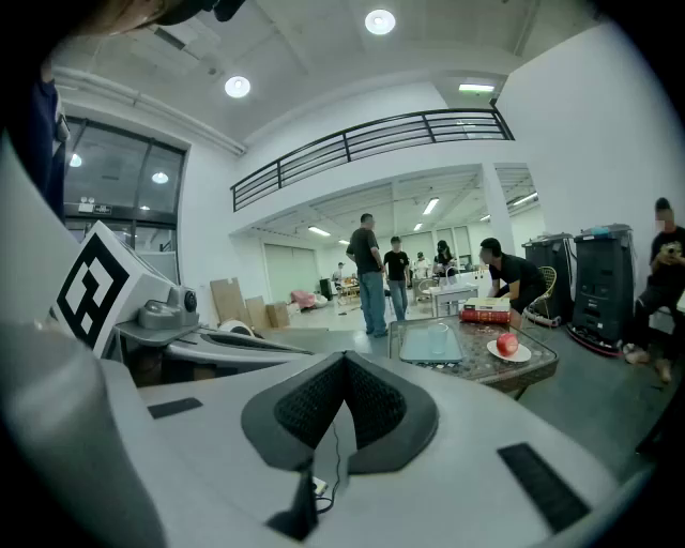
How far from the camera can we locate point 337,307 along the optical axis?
567.8 centimetres

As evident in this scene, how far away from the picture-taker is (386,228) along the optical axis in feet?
18.32

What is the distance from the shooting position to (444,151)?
1935 millimetres

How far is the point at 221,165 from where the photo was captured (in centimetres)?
312.1

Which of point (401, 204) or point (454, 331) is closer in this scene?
point (454, 331)

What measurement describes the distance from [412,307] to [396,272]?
159.0cm

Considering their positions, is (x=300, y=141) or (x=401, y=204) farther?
(x=401, y=204)

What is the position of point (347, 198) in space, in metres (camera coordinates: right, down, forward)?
(0.079, -1.588, 3.260)

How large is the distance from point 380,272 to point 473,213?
16.951ft

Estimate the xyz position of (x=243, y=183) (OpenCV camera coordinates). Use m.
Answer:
(-2.538, -2.278, 3.424)

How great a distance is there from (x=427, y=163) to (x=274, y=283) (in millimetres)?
4800

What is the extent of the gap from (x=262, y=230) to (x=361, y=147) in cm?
343.3

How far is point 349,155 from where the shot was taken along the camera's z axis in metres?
2.54

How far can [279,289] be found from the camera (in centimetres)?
493.5

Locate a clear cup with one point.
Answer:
(438, 339)

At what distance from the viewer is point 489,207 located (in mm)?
1932

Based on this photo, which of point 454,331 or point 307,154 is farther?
point 307,154

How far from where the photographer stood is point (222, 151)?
10.135ft
